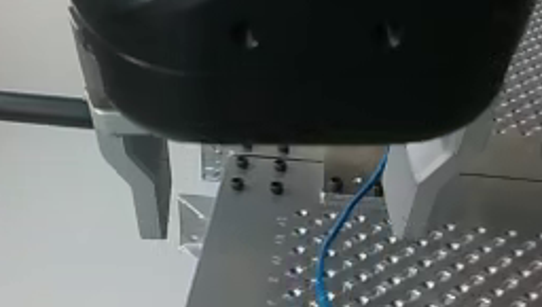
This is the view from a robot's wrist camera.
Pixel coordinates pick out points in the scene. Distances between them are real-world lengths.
dist the point at (x=377, y=204) to the point at (x=53, y=53) = 1543 mm.
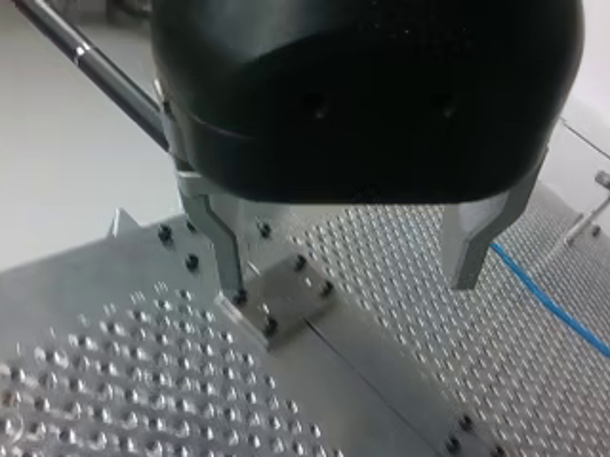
dist the point at (x=589, y=107) to the point at (x=603, y=54) = 120 mm.
